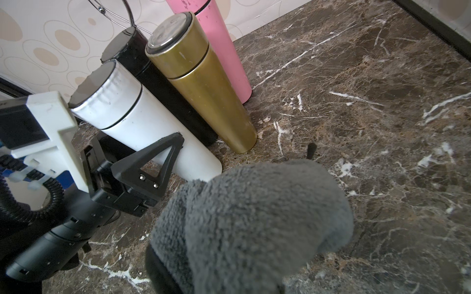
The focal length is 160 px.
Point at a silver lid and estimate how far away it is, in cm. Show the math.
Position in the image: (170, 30)
Endpoints: (150, 48), (190, 13)
Span in the image = sqrt((190 - 150)^2 + (48 - 13)^2) = 53 px
Physical span ≈ 5.1 cm
Depth = focal length * physical span / span in the image = 160 * 5.1 / 53 = 15.4 cm
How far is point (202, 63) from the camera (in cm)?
17.5
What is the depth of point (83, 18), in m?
0.47
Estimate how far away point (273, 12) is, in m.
0.49
